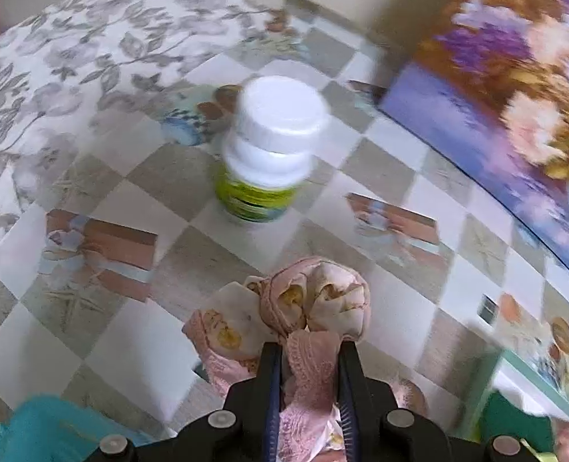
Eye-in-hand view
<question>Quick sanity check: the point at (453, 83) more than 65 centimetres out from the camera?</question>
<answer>no</answer>
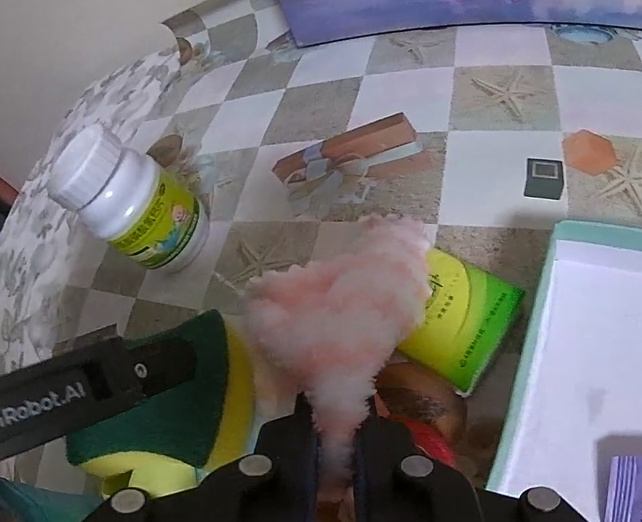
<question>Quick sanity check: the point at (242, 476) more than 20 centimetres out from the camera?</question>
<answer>no</answer>
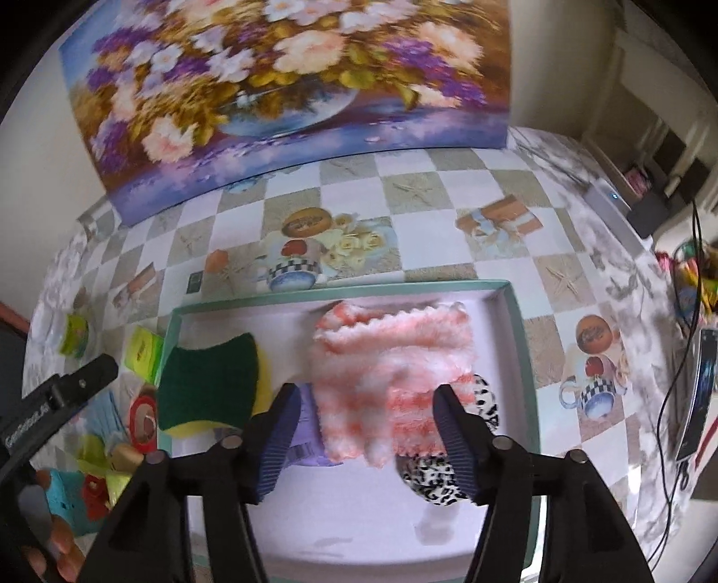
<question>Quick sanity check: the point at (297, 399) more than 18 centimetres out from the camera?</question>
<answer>no</answer>
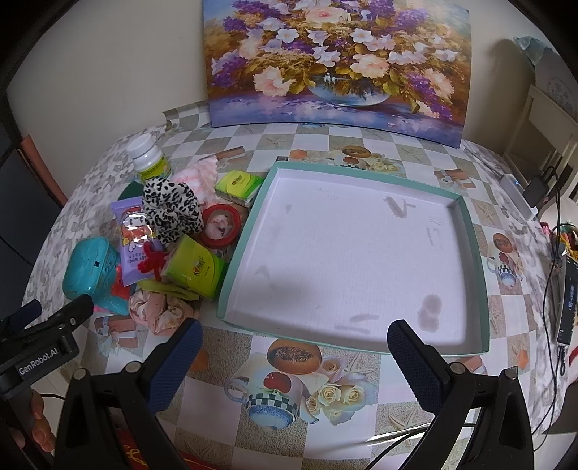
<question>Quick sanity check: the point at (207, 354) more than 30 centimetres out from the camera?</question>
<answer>no</answer>
